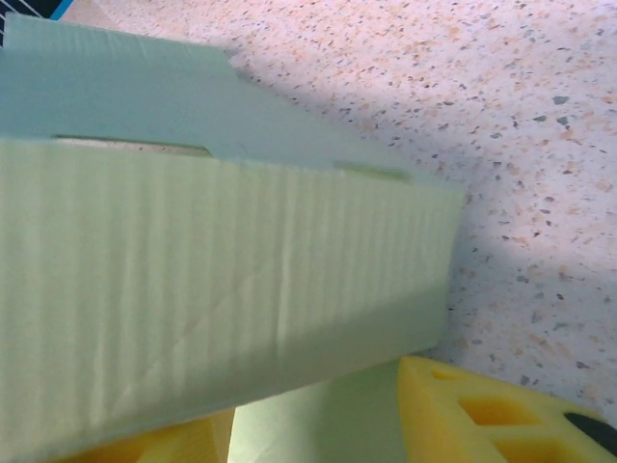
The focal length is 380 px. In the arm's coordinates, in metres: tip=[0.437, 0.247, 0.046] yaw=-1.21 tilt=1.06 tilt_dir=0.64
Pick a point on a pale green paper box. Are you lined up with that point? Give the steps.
Pale green paper box: at (178, 286)
Where the gripper would land if it went straight down: (315, 375)
Gap right in the image ≈ 0.000 m
Gap up in the image ≈ 0.004 m
Image right, in the arm's axes = (cos(yaw), sin(yaw)) = (cos(-1.21), sin(-1.21)) = (0.353, -0.936)
Image up, in the arm's axes = (-sin(yaw), cos(yaw)) = (0.936, 0.353)
Move = gap right * image right + gap up * image up = 0.000 * (0.353, -0.936) + 0.004 * (0.936, 0.353) = (0.004, 0.001) m
New position = tip + move = (0.437, 0.247) + (0.004, 0.001) = (0.441, 0.248) m
Distance to move = sqrt(0.004^2 + 0.001^2) = 0.004 m
Lined up (within 0.02 m)? 0.004 < 0.02, so yes
